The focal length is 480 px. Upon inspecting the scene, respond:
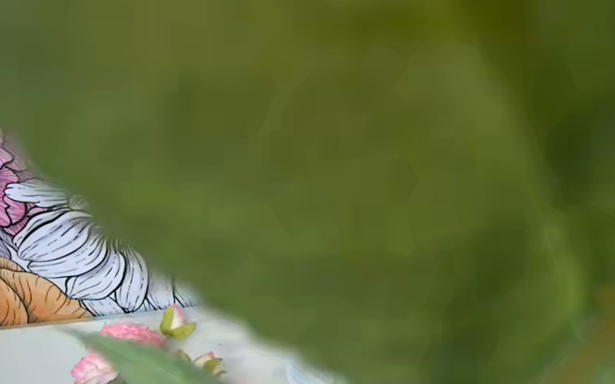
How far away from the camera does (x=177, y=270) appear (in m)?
0.059

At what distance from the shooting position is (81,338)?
1.906 ft

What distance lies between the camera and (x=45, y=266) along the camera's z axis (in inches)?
23.00

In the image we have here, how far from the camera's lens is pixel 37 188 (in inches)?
20.37
